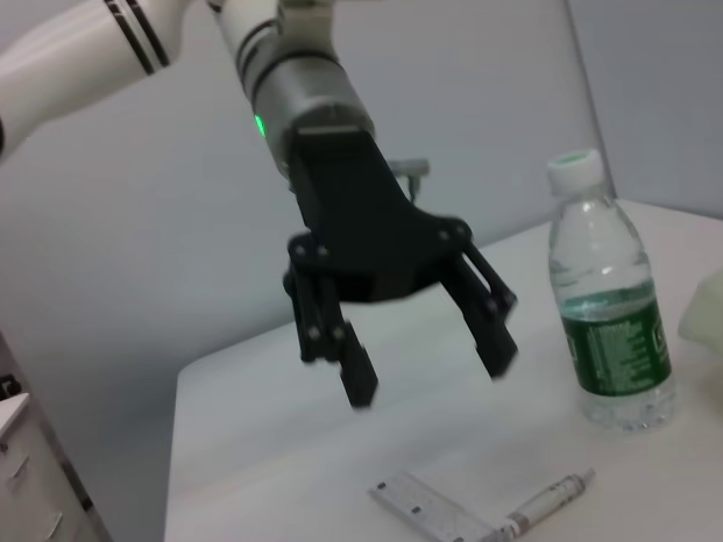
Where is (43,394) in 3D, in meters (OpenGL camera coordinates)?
(-0.358, -0.140, -0.808)

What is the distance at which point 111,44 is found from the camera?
1.351 feet

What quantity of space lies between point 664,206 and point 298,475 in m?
0.547

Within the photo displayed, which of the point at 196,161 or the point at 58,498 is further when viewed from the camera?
the point at 58,498

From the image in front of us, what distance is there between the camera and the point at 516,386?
545mm

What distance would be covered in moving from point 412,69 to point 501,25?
120 millimetres

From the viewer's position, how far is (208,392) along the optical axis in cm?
73.3

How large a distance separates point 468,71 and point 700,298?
465 millimetres

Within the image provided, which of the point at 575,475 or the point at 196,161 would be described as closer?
the point at 575,475

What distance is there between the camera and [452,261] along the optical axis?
35.6 centimetres

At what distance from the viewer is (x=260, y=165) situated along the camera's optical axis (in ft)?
2.677

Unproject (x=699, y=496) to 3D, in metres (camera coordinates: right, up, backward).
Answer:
(0.181, -0.121, -0.379)

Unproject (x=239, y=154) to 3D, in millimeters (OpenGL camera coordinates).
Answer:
(-139, 133, -806)

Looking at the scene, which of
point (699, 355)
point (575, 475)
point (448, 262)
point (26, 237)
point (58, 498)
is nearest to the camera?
point (448, 262)

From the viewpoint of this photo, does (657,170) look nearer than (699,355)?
No

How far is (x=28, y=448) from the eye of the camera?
5.171 ft

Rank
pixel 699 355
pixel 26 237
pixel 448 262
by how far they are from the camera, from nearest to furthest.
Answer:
1. pixel 448 262
2. pixel 699 355
3. pixel 26 237

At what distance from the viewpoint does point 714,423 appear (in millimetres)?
431

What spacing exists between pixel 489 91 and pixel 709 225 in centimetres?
29.4

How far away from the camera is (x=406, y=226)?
35.2 centimetres

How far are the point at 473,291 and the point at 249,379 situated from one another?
42.5cm

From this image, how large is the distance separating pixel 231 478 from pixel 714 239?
505mm

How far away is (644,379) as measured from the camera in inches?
17.05
